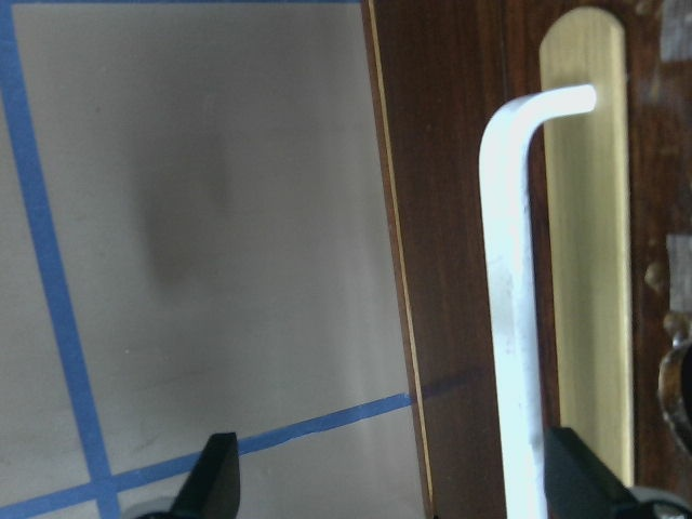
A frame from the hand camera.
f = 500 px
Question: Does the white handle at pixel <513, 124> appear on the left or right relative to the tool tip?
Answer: right

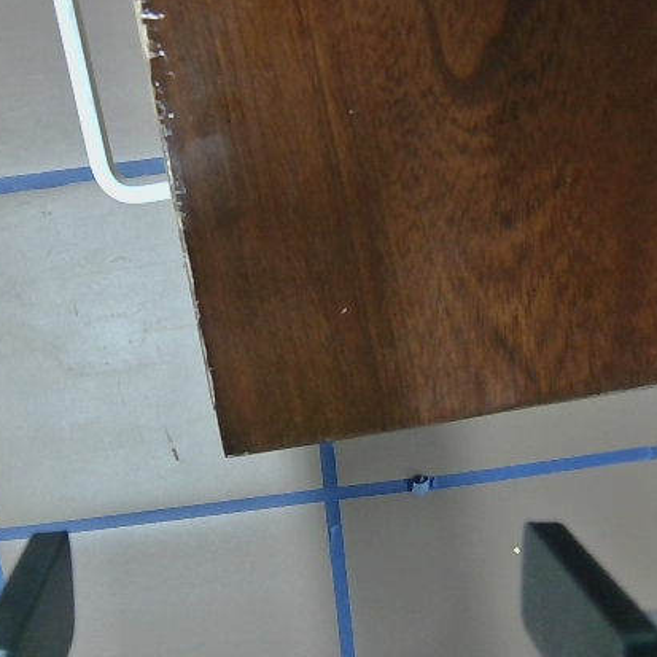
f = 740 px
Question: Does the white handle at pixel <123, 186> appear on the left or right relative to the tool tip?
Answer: left

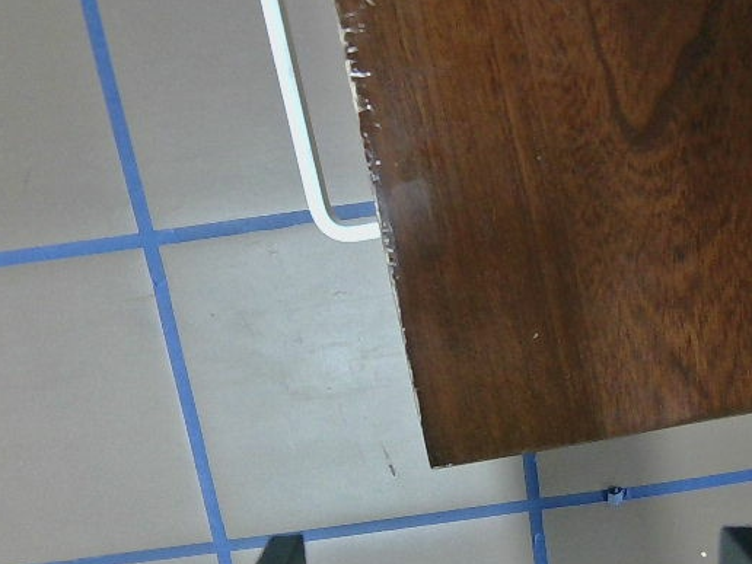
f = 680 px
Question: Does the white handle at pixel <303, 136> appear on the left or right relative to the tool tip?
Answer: left

